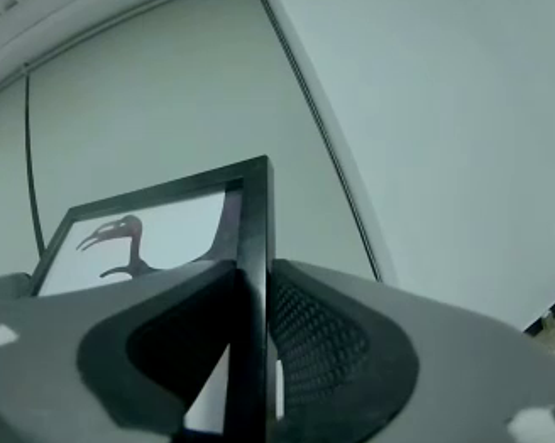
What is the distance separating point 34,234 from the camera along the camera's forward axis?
47.40 inches

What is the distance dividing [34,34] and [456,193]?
247.2 cm

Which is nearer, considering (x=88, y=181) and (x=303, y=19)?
(x=303, y=19)

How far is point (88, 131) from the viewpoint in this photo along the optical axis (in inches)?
45.02

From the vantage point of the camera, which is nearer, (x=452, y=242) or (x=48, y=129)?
(x=452, y=242)

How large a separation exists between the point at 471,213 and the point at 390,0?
1045 millimetres

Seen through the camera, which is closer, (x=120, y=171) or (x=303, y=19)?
(x=303, y=19)

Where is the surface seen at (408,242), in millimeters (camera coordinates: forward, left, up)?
(969, -497, -100)

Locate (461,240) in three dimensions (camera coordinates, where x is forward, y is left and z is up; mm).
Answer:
(967, -735, -119)

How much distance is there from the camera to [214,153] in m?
1.146

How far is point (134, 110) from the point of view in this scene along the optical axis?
3.711 ft

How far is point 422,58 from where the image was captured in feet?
2.970

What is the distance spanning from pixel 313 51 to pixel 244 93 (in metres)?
0.399

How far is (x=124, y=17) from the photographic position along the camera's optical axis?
3.469ft

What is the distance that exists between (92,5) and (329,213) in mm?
1791

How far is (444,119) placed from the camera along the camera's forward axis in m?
0.928

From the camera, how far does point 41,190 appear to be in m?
1.179

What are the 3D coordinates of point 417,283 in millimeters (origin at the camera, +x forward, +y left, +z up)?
(981, -534, -260)

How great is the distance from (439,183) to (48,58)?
2384 mm

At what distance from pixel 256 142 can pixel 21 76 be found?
1847 millimetres

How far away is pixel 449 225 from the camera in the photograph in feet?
3.156
